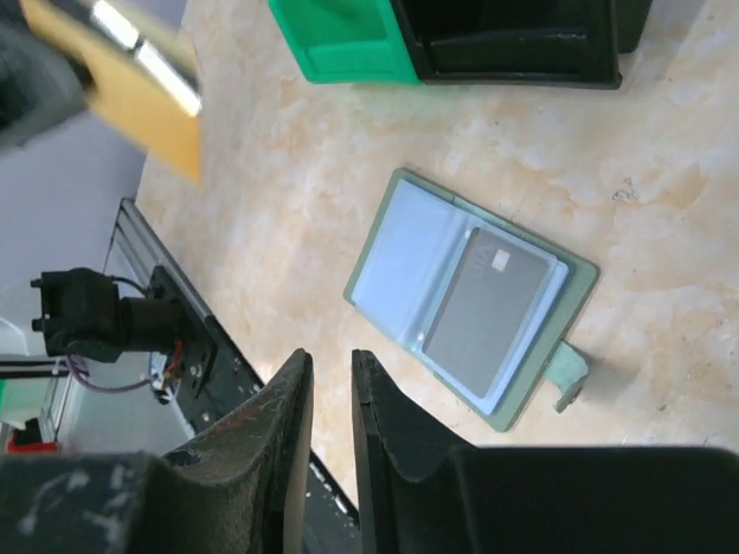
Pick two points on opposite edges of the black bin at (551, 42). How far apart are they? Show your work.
Real span ≈ 11.6 cm
Edge pixels: (407, 44), (637, 44)
Apparent span = 637 - 407 = 230 px
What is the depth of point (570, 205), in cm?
26.6
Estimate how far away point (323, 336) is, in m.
0.410
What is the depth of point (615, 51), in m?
0.217
